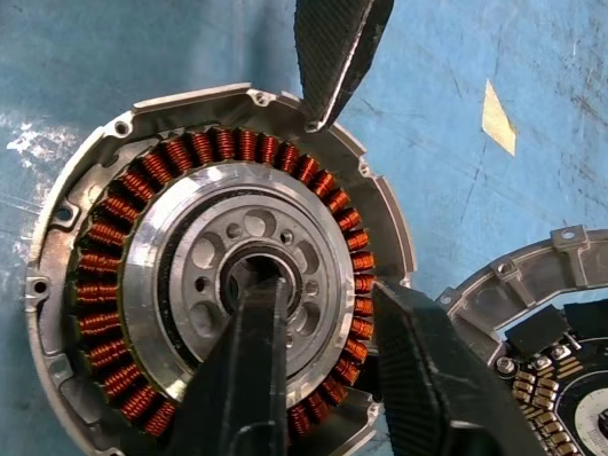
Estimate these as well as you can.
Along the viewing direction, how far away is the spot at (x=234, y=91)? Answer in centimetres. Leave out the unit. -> 10.2
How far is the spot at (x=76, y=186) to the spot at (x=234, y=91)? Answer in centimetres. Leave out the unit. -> 4.0
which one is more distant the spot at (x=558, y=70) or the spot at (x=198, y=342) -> spot at (x=558, y=70)
